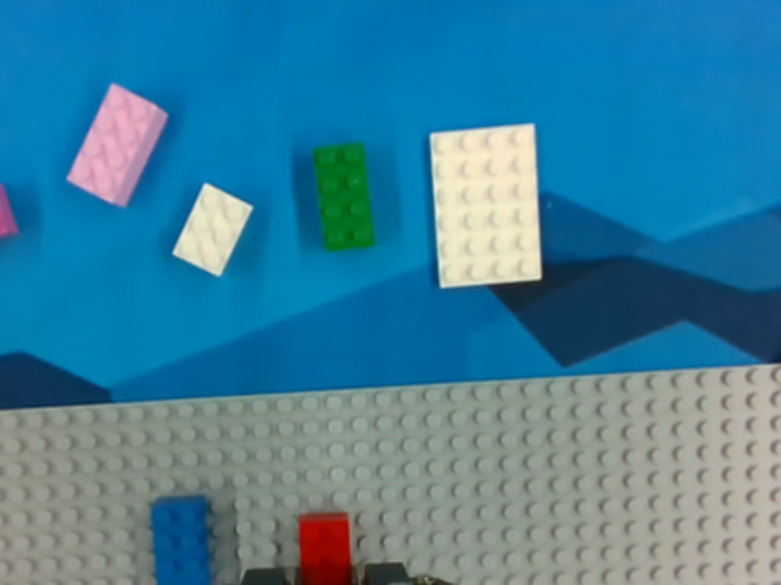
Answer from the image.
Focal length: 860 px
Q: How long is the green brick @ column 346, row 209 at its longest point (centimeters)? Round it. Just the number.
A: 3
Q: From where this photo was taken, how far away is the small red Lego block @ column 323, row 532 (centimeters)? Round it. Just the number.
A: 27
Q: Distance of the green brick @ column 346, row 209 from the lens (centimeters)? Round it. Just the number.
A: 26
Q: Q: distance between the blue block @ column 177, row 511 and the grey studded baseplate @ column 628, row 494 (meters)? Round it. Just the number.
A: 0.15
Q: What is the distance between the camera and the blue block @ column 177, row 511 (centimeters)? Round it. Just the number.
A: 27
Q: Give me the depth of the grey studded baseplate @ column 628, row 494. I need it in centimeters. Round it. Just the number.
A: 28
